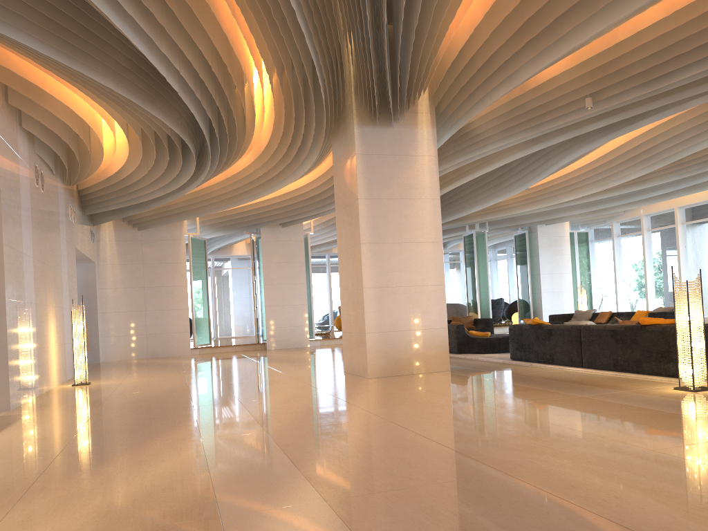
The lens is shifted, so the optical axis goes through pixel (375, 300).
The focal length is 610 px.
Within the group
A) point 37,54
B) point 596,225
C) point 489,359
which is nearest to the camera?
point 37,54

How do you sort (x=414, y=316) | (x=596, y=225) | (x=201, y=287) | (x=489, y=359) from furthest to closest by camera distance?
(x=596, y=225) > (x=201, y=287) > (x=489, y=359) > (x=414, y=316)

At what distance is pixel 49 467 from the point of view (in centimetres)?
409

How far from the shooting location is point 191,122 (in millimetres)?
8871

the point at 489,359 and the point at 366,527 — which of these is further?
the point at 489,359

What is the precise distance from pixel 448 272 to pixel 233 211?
1323cm

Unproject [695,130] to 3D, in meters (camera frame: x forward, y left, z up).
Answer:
(10.61, -5.54, 2.95)

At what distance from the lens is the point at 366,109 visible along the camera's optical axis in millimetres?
8606

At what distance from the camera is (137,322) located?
55.1 feet

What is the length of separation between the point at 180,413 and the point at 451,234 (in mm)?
17143

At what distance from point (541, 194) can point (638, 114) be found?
23.0 feet

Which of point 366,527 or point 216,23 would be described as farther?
point 216,23

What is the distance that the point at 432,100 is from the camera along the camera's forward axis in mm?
8936

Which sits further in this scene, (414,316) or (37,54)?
(414,316)

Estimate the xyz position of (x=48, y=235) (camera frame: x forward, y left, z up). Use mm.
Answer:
(9861, 5262, 1053)

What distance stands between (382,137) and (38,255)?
17.5 feet

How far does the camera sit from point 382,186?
8.65 m

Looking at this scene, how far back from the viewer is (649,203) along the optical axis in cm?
1722

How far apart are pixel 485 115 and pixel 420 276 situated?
9.80ft

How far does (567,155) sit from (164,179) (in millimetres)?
7638

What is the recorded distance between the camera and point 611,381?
22.3 ft

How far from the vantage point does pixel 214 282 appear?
2443cm

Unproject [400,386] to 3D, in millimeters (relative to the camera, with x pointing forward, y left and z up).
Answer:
(7418, -308, -1031)
